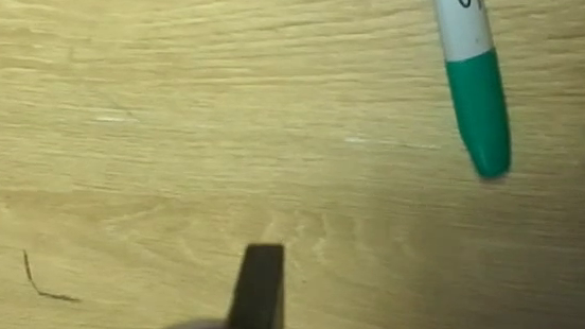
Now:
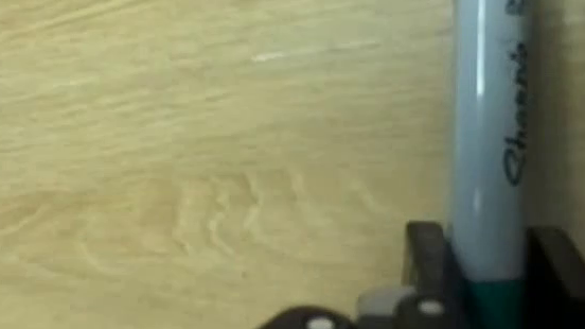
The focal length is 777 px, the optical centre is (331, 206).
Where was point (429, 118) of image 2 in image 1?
[462, 204]
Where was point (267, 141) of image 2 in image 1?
[341, 195]
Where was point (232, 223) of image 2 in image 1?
[303, 246]
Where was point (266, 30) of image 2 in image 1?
[359, 122]
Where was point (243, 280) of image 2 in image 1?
[300, 285]
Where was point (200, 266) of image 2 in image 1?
hidden
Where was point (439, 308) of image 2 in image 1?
on the gripper
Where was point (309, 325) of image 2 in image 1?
on the gripper
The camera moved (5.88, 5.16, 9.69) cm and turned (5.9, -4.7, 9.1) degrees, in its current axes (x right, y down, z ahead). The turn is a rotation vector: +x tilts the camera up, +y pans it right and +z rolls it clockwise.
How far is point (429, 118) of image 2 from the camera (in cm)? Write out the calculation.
Same point in image 1: (462, 204)
Lens distortion: small
With the camera's turn undone = (462, 204) rotated by (-5.9, 4.7, -9.1) degrees = (533, 258)
Shift in y = 258 - 118 = 140 px
Pixels from centre = 258 - 206 = 52 px
Depth = (focal length × move down - pixels from centre × move ahead) / shift = (777 × 5.16 - 52 × 9.69) / 140 = (4009.32 - 503.88) / 140 = 3505.44 / 140 = 25.0 cm
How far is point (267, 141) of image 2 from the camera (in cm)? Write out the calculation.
Same point in image 1: (341, 195)
Lens distortion: small
With the camera's turn undone = (341, 195) rotated by (-5.9, 4.7, -9.1) degrees = (409, 268)
Shift in x = 409 - 267 = 142 px
Pixels from centre = 409 - 331 = 78 px
Depth = (focal length × move right - pixels from centre × move ahead) / shift = (777 × 5.88 - 78 × 9.69) / 142 = (4568.76 - 755.82) / 142 = 3812.94 / 142 = 26.9 cm
